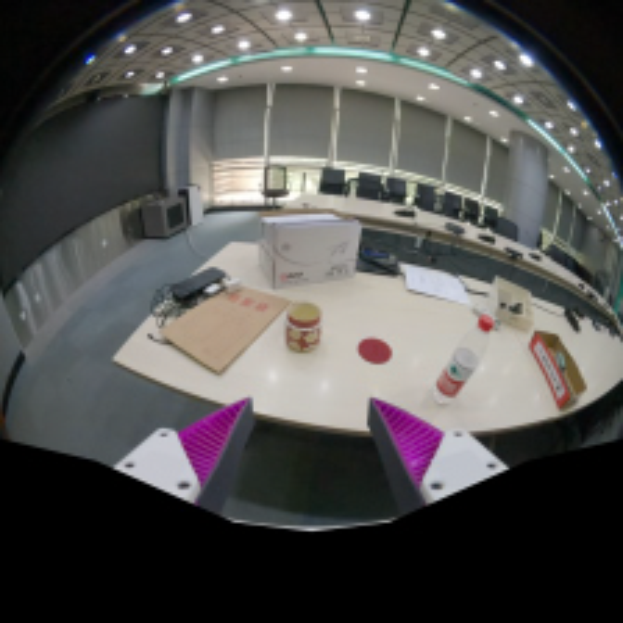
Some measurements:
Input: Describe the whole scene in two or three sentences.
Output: A fisheye view shows a large meeting room with rows of ceiling lights, grey window blinds and dark chairs along a long table. On the pale table in front are various items, including a large carton, a flat brown envelope, a jar and a bottle. Two gripper fingers with purple ridged inner faces reach in from the bottom.
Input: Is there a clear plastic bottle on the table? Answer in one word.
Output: Yes
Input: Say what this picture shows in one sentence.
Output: A gripper faces a pale table in a meeting room, with a jar, a bottle, a brown envelope, a box and other items on it.
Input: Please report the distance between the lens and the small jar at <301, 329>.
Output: about 54 centimeters
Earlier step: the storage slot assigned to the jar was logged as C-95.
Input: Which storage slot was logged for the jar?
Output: Slot C-95
